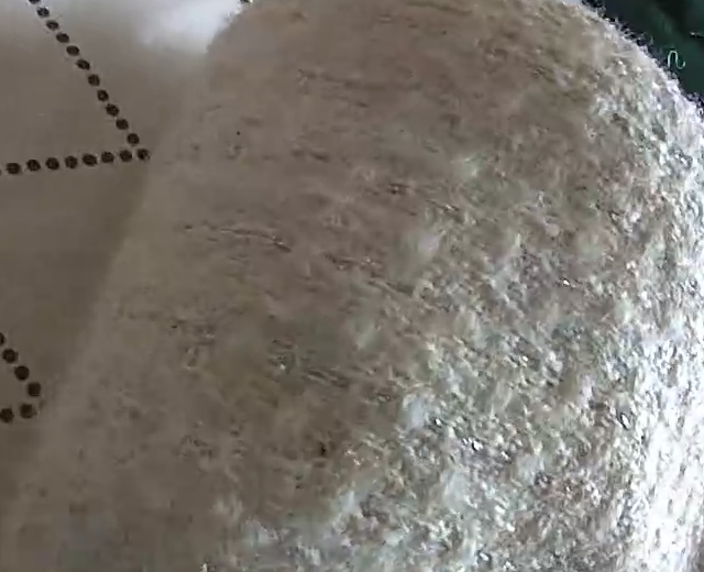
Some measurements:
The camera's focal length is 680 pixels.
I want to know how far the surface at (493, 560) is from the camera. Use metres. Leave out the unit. 0.106
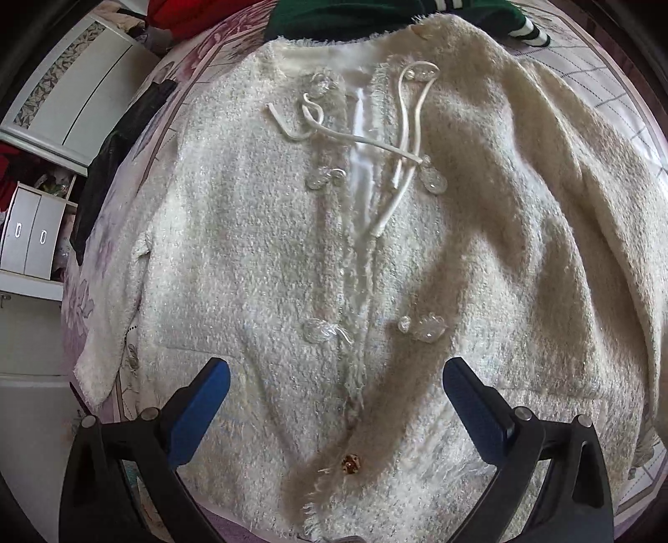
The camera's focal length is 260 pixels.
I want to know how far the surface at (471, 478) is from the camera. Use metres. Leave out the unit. 0.120
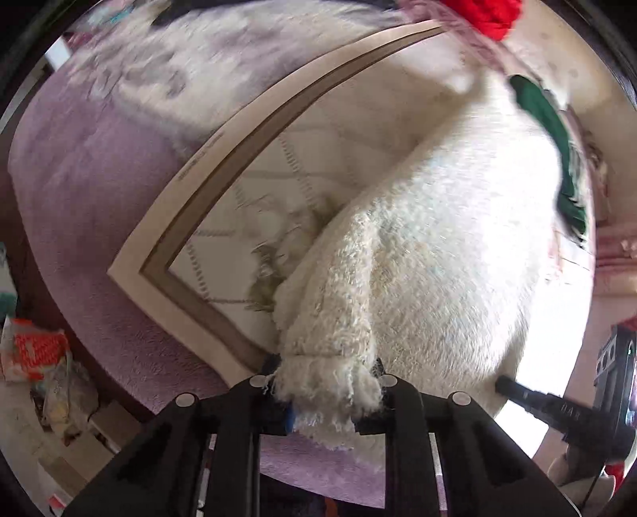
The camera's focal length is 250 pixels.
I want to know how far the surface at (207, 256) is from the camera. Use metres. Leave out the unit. 0.148
